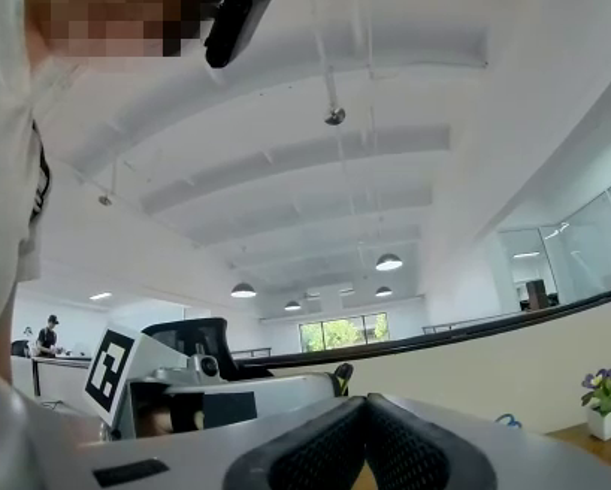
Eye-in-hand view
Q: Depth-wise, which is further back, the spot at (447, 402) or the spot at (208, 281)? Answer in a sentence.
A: The spot at (208, 281) is farther.
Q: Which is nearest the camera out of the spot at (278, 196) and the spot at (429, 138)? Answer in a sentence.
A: The spot at (429, 138) is in front.
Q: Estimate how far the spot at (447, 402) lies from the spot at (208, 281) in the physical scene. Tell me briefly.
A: Just about 5.99m.
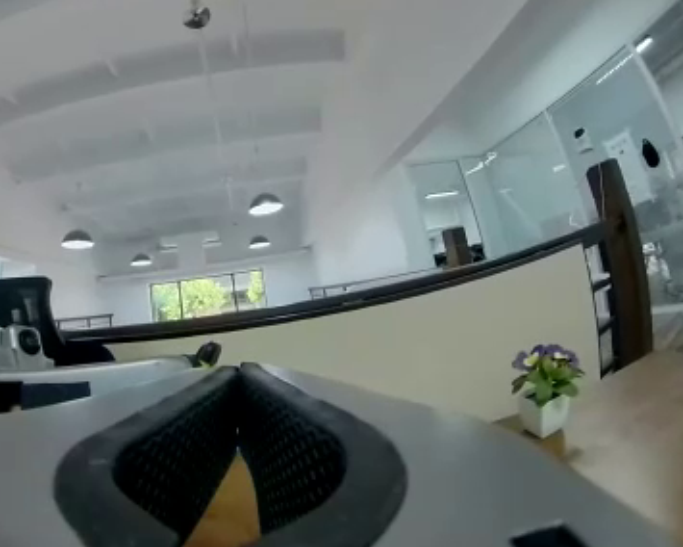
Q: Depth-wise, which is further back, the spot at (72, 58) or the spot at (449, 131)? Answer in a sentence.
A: The spot at (449, 131) is farther.
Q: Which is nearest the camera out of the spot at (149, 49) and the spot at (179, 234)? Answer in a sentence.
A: The spot at (149, 49) is in front.
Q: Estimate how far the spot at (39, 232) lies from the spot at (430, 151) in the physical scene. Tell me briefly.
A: Just about 6.79m.
